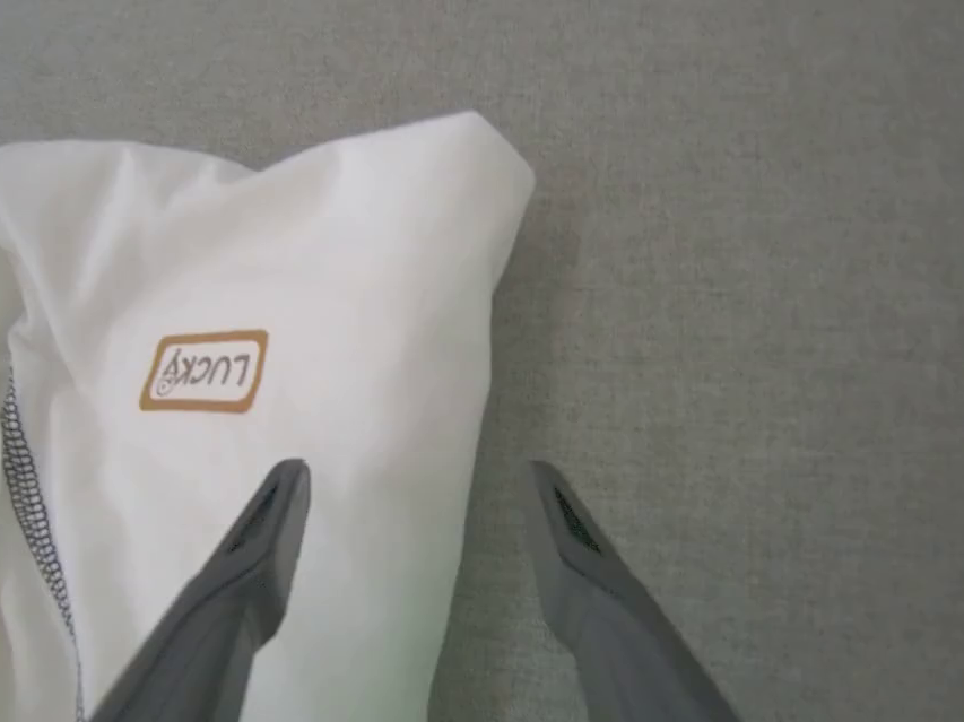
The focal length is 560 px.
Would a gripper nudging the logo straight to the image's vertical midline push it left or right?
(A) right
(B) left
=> A
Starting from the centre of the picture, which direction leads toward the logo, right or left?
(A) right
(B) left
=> B
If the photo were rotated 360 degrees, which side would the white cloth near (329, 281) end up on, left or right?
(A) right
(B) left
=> B
